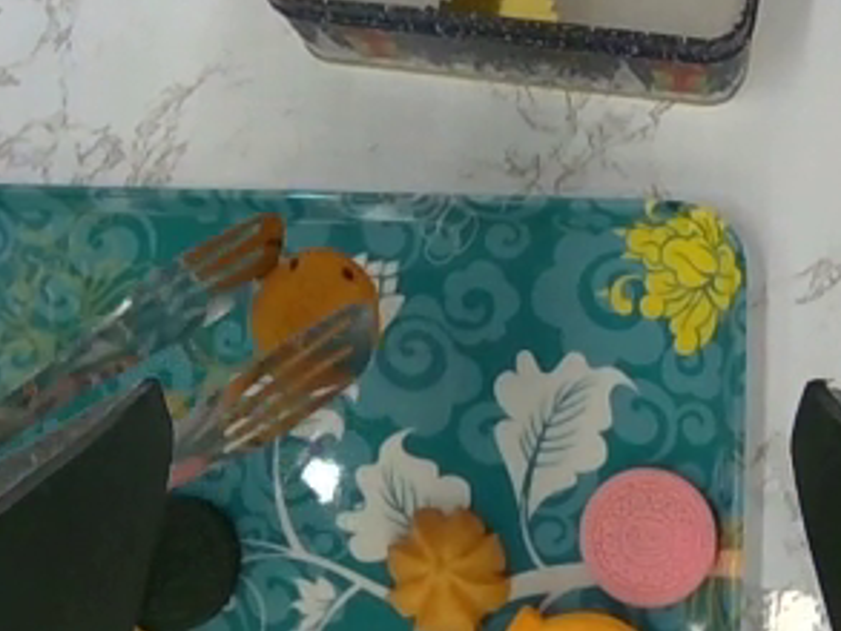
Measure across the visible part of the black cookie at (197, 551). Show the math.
True size: about 4.3 cm
Edges: (182, 629), (207, 502)
Size in the image = sqrt((207 - 182)^2 + (629 - 502)^2) = 129 px
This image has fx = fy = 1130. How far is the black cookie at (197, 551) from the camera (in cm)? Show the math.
Distance from the camera = focal length * true size / size in the image = 1130 * 4.3 / 129 = 37.7 cm
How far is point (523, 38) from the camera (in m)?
0.375
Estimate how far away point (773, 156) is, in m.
0.398
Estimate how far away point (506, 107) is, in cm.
41.9
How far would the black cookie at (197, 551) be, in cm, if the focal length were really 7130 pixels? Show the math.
Distance from the camera = focal length * true size / size in the image = 7130 * 4.3 / 129 = 237.7 cm
